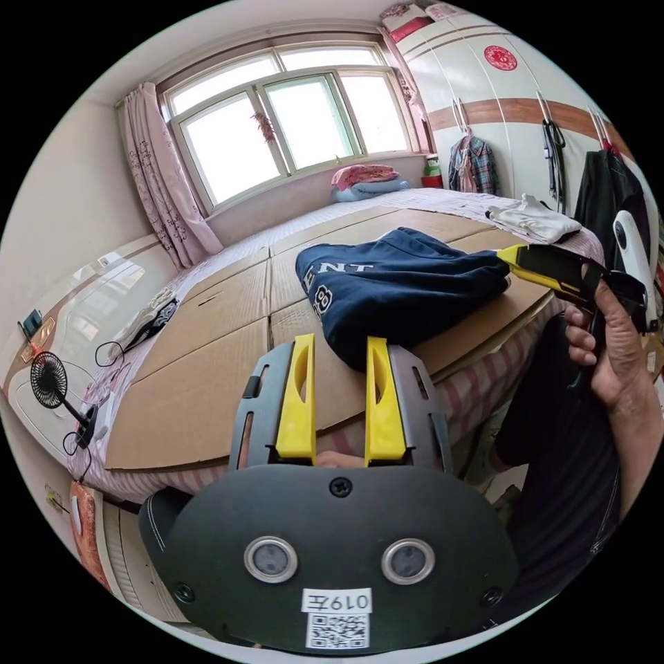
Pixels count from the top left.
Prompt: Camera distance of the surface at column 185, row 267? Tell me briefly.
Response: It's about 233.9cm away.

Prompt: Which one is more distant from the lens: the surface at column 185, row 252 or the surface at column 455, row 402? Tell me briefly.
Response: It would be the surface at column 185, row 252.

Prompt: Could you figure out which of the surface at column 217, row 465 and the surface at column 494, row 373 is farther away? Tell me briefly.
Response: The surface at column 494, row 373.

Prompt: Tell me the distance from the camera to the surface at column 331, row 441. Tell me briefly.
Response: I'd say 26.8cm.

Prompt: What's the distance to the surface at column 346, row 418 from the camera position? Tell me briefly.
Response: Looks like 27.2cm.

